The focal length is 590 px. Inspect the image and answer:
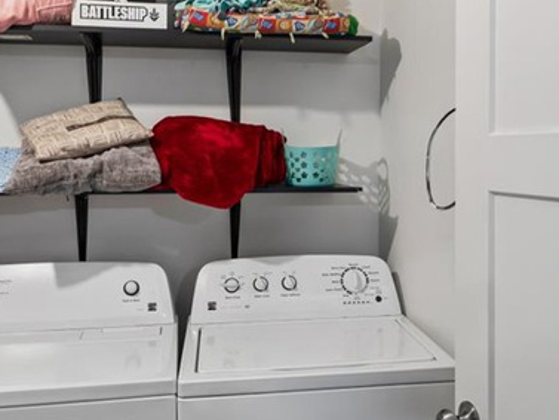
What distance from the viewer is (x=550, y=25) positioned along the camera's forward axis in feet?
2.72

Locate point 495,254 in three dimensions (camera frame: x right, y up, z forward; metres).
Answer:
(0.37, -0.07, 0.99)

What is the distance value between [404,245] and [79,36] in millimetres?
1224

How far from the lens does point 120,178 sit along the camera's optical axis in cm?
168

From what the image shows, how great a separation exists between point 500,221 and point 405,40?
1096mm

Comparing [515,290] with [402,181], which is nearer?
[515,290]

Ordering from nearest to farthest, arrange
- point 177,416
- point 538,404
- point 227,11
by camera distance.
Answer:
point 538,404 → point 177,416 → point 227,11

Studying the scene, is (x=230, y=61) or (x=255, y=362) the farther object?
(x=230, y=61)

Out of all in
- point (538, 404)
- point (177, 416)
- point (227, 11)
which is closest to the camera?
point (538, 404)

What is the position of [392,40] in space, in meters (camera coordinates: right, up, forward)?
(0.40, 0.60, 2.04)

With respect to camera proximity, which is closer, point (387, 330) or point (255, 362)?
point (255, 362)

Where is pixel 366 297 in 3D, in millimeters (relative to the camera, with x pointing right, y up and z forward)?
(293, -282, 1927)

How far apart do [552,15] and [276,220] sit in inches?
55.0

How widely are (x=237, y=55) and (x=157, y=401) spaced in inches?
44.8

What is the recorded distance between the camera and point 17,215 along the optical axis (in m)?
2.02

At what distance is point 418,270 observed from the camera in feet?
5.98

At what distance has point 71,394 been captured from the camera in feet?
4.46

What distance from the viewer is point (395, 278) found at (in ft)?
6.64

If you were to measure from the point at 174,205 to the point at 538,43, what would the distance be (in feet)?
4.77

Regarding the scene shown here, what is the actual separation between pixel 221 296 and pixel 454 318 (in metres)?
0.73

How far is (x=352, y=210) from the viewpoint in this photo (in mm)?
2162

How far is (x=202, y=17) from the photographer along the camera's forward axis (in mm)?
1725

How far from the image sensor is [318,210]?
2141 millimetres
